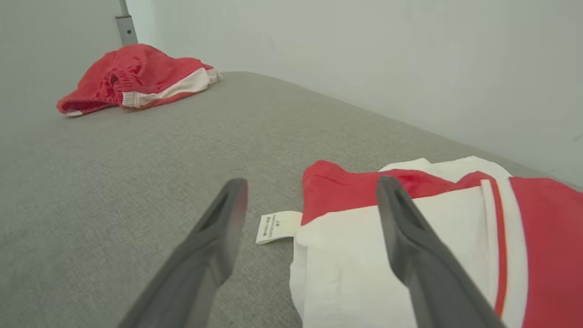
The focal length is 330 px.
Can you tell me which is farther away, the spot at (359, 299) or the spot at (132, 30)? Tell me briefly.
The farther one is the spot at (132, 30).
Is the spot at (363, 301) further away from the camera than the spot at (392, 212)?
yes
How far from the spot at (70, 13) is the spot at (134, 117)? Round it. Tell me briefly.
Looks like 28 inches.
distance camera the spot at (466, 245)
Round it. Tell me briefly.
Depth: 6 inches.
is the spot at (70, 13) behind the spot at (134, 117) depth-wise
yes
